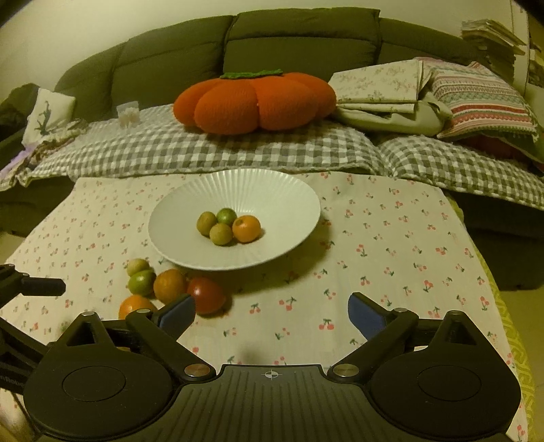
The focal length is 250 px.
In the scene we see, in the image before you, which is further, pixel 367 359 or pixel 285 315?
pixel 285 315

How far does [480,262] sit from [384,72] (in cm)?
56.3

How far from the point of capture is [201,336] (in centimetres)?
21.1

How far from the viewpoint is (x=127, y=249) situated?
12.05 inches

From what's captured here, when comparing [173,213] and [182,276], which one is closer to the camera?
[182,276]

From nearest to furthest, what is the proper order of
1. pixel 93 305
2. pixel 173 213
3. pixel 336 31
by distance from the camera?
1. pixel 93 305
2. pixel 173 213
3. pixel 336 31

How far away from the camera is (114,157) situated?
1.573ft

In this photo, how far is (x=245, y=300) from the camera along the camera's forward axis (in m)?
0.241

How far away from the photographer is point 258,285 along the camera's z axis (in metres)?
0.255

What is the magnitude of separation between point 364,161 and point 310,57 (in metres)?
0.611

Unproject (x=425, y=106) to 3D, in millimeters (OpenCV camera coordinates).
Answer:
(349, -294, 448)

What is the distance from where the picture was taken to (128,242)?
317 millimetres

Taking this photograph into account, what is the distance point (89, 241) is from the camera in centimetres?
32.4

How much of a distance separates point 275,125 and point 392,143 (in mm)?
271

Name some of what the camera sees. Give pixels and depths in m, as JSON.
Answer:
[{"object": "small orange", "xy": [247, 228], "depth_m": 0.291}, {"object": "orange pumpkin cushion", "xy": [254, 102], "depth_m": 0.410}, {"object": "white ribbed plate", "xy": [272, 190], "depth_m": 0.355}, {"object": "red tomato", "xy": [206, 295], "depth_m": 0.222}, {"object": "checked blanket", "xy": [238, 150], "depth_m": 0.452}]

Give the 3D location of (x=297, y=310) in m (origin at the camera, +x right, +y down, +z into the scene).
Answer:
(0.023, 0.070, 0.230)

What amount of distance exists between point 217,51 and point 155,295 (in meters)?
0.969

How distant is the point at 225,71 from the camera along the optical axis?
838 millimetres
